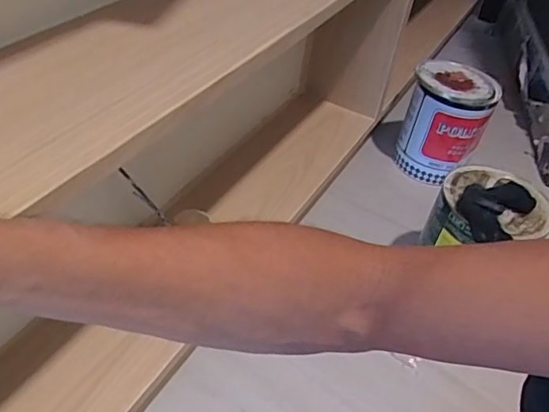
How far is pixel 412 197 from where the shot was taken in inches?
43.62

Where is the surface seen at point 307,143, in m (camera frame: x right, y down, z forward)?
(0.062, -0.116, 0.955)

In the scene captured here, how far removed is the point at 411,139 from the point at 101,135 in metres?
0.856

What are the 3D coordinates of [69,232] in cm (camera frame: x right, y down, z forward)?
(-9.8, 1.3, 24.3)

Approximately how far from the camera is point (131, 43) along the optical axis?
1.436 feet

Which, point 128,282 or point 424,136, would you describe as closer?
point 128,282

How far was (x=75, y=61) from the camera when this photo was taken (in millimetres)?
393

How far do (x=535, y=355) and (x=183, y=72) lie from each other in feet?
1.061

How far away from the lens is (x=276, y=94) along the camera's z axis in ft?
3.447

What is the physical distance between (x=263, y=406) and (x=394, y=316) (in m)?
0.445

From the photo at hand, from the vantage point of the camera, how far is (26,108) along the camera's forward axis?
355 mm

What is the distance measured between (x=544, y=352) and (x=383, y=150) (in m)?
0.970

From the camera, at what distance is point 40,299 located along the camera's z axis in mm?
243

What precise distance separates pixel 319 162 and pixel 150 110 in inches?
23.27

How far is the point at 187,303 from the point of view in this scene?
0.277 m

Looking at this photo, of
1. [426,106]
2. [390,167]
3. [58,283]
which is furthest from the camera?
[390,167]

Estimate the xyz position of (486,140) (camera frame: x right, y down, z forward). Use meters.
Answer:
(0.549, -0.169, 1.320)

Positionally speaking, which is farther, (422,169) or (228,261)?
(422,169)

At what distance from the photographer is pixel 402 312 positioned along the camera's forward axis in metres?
0.298

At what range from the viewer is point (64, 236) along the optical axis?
240 mm

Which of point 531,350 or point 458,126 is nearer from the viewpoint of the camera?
point 531,350

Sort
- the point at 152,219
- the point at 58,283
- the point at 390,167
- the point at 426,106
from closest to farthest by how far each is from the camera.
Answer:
the point at 58,283, the point at 152,219, the point at 426,106, the point at 390,167

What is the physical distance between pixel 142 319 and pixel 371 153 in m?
0.980
